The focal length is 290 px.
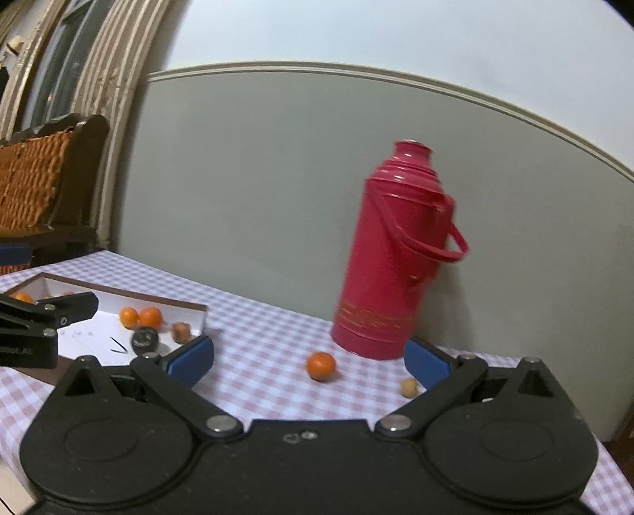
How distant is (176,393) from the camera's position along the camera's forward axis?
0.217 feet

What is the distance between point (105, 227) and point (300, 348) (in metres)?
0.690

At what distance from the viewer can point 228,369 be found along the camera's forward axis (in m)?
0.359

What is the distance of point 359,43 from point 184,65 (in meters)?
0.503

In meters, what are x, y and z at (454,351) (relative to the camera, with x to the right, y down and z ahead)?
(0.300, 0.175, 0.550)

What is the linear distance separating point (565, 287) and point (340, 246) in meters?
0.551

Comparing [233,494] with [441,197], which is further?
[441,197]

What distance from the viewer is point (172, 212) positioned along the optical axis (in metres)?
0.697

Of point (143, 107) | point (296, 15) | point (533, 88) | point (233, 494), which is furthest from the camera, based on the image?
point (143, 107)

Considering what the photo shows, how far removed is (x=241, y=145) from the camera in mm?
630

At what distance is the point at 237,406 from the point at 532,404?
300mm

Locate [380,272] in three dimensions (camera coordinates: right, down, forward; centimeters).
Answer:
(10.7, 0.7, 45.0)

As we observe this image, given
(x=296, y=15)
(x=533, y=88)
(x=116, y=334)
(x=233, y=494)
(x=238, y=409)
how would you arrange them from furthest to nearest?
1. (x=296, y=15)
2. (x=533, y=88)
3. (x=116, y=334)
4. (x=238, y=409)
5. (x=233, y=494)

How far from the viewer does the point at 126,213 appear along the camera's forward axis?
0.740 metres

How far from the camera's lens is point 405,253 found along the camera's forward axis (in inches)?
16.92

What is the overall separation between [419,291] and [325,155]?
1.113 ft

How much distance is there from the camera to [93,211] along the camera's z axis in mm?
694

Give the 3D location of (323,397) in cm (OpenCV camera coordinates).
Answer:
(1.5, 16.1, 34.4)

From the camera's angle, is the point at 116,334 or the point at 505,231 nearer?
the point at 116,334

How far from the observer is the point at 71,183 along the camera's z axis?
59.3 cm

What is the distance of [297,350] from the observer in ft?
1.493

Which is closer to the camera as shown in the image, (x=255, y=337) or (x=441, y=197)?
(x=441, y=197)

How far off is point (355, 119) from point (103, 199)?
71.5 centimetres
